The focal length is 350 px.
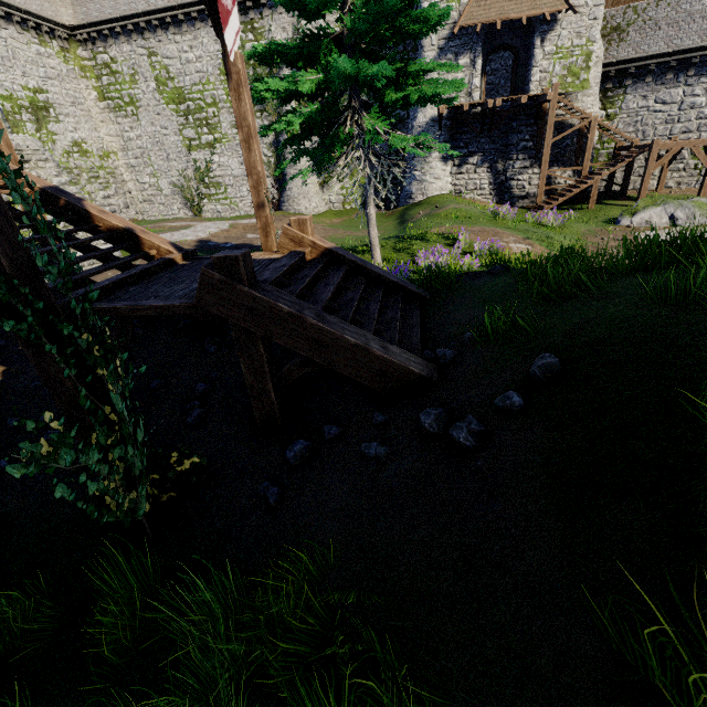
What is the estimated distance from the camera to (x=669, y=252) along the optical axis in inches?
194

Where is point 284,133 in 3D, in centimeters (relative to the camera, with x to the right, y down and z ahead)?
(-512, -1636, 2623)

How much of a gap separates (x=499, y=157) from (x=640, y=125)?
8.92 m

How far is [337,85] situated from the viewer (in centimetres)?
790

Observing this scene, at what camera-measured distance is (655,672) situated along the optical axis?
1455 millimetres

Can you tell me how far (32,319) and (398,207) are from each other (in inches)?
1051

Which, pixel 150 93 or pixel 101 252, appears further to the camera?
pixel 150 93

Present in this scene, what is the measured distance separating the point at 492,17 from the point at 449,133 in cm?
570

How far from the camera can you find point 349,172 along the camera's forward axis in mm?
9438

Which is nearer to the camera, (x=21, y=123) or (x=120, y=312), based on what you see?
(x=120, y=312)

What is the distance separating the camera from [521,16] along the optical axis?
63.0ft

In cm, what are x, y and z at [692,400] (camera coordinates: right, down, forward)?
(218, 30, 228)

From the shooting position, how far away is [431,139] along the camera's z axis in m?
8.53

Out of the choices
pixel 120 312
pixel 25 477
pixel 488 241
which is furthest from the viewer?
pixel 488 241

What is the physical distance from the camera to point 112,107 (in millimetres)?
27859

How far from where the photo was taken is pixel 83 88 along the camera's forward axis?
88.0ft

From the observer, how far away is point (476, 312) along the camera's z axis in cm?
560

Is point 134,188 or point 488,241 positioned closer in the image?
point 488,241

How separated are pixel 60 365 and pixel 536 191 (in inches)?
1054

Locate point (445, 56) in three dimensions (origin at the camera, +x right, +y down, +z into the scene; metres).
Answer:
(5.50, -17.69, 21.08)

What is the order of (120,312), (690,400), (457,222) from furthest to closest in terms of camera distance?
(457,222) > (120,312) > (690,400)

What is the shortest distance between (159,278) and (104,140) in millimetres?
32136

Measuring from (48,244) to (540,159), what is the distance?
25766mm
